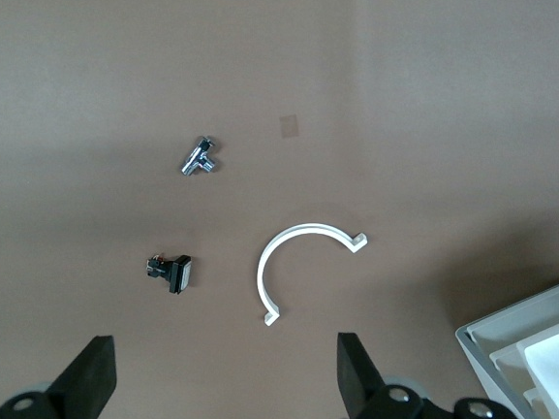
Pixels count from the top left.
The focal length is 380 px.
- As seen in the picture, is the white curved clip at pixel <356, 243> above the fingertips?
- Yes.
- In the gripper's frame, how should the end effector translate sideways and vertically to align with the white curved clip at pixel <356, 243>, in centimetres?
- Right 15.9 cm, down 3.5 cm.
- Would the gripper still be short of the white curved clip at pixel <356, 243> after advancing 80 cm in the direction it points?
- No.
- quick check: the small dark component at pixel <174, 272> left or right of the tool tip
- Left.
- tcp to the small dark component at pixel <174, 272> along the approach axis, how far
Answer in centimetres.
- 38.6 cm.
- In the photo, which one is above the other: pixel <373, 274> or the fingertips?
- Pixel <373, 274>.
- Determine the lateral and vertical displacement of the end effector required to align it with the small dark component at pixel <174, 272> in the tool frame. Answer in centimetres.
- Left 10.5 cm, down 8.0 cm.
